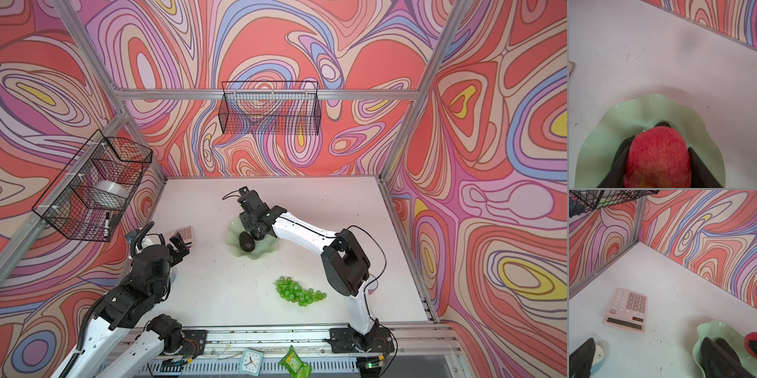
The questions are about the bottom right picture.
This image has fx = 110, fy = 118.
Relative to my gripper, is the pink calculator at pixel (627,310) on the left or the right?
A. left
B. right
A

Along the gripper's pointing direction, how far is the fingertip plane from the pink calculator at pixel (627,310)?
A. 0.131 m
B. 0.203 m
B

